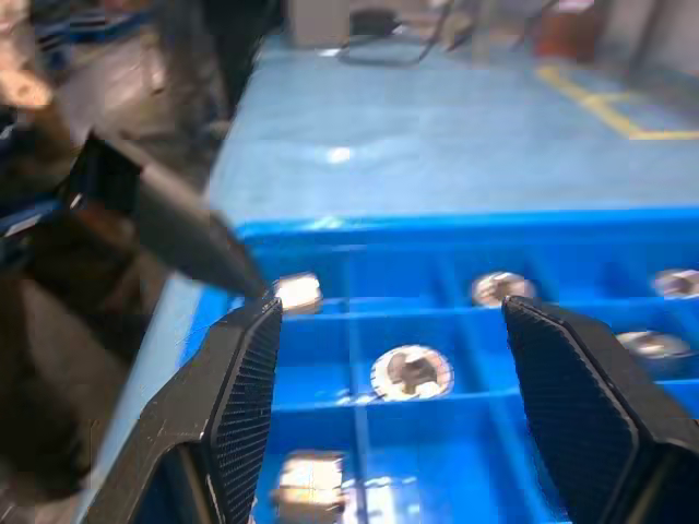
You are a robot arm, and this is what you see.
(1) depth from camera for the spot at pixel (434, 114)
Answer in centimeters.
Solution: 55.5 cm from the camera.
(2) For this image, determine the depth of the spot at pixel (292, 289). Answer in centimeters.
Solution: That's 23.3 cm.
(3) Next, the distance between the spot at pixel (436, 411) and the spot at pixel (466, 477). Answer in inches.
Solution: roughly 1.3 in
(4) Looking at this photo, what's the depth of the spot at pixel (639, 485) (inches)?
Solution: Somewhere near 2.4 in.
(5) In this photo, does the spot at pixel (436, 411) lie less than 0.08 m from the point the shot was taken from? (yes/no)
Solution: No
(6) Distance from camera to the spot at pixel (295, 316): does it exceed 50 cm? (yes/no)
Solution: No
